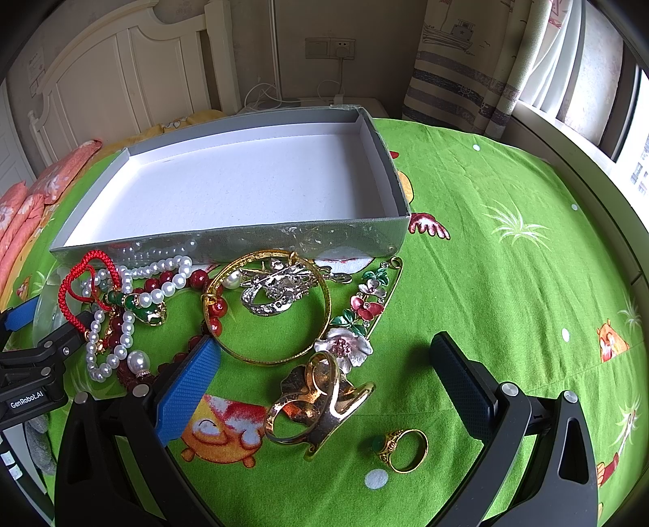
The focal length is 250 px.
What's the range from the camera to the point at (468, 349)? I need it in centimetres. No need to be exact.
Approx. 11 cm
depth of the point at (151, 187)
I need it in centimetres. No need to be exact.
Approx. 20 cm
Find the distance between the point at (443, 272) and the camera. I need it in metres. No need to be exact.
Approx. 0.14 m
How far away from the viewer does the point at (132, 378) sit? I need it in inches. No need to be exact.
Approx. 4 in
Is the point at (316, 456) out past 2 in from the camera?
Yes
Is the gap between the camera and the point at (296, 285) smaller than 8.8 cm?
No
